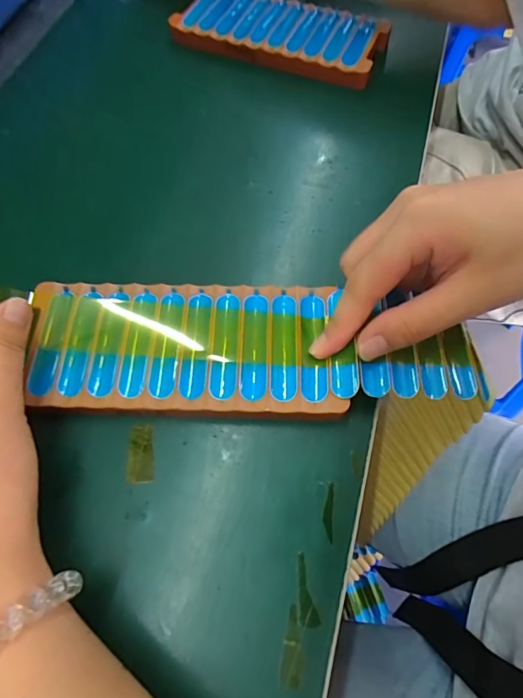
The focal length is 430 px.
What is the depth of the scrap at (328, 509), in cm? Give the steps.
Edges: (331, 482), (330, 543)
Physical size ≈ 2.9 cm
Size in pixels = sqrt((331 - 330)^2 + (543 - 482)^2) = 61 px
Depth = focal length * physical size / size in pixels = 430 * 2.9 / 61 = 20.4 cm
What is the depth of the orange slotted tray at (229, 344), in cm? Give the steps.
Edges: (24, 392), (349, 398)
Physical size ≈ 17.2 cm
Size in pixels = sqrt((349 - 24)^2 + (398 - 392)^2) = 325 px
Depth = focal length * physical size / size in pixels = 430 * 17.2 / 325 = 22.8 cm
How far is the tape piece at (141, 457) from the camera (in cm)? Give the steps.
Edges: (141, 425), (139, 484)
Physical size ≈ 3.0 cm
Size in pixels = sqrt((141 - 139)^2 + (484 - 425)^2) = 59 px
Depth = focal length * physical size / size in pixels = 430 * 3.0 / 59 = 21.9 cm
